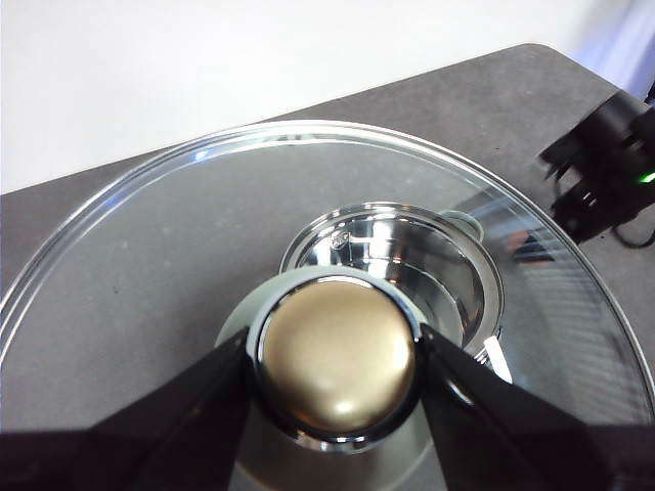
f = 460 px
What is the depth value of the open pot at (394, 261), in inches? Roughly is fine. Digits only.
=> 20
How far is the spot at (310, 256) from me, looking through this camera, in inches? Roughly is fine. Digits only.
=> 18
What's the distance to the spot at (263, 76) from the camera position, in inches? Roughly is fine. Digits only.
=> 34
how much further is the spot at (613, 43) than the spot at (342, 84) from the cam
Answer in inches. Roughly is fine. Digits only.
=> 14
Ranking the spot at (102, 305) and the spot at (158, 213) by distance from the camera, which comes out farther?
=> spot at (158, 213)
Estimate how far from the lens the spot at (368, 474) is. Answer in inches. Roughly is fine. Digits only.
=> 5
Measure the straight-line distance from the open pot at (394, 261) to the spot at (158, 213). Answer in inches. Roughly is fine. Digits only.
=> 16
